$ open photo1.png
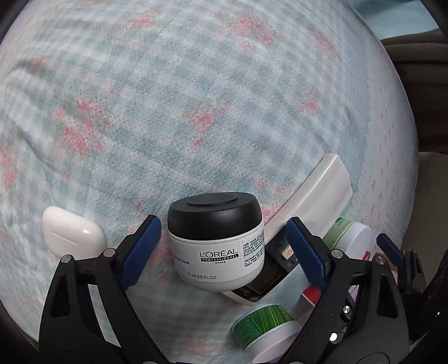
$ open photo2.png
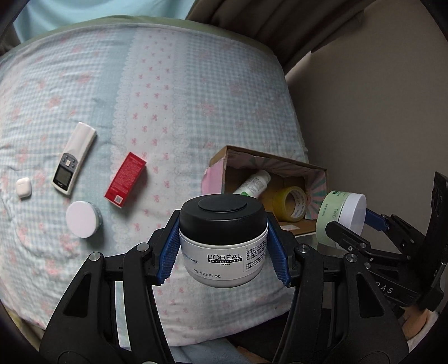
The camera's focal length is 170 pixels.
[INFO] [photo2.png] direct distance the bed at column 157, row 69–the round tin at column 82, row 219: 0.404 m
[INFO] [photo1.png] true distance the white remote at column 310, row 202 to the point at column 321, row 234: 0.041 m
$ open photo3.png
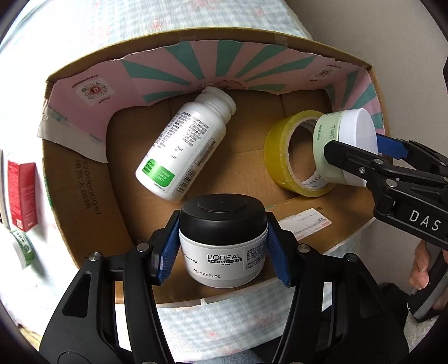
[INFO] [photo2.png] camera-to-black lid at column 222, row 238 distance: 0.078 m
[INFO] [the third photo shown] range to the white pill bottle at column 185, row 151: 0.133 m
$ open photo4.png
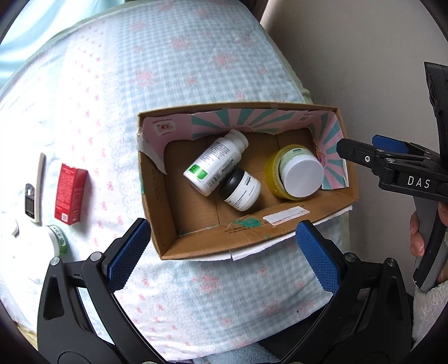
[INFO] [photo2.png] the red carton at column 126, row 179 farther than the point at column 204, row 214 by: 0.204 m
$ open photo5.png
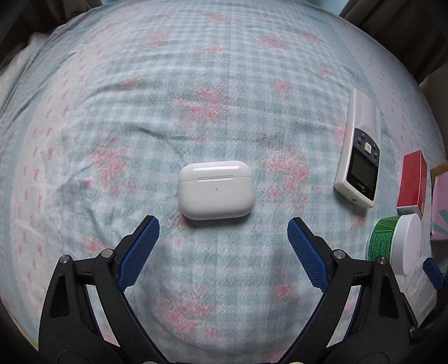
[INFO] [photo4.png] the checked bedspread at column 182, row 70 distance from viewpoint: 0.298 m
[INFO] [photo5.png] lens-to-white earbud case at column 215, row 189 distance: 0.123 m
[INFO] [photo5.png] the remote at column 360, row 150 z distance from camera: 0.142 m
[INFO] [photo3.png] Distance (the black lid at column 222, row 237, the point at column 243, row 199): 0.033 m
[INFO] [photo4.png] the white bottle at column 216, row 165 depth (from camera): 0.240 m
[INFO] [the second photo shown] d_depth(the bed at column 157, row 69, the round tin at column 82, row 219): 0.159 m
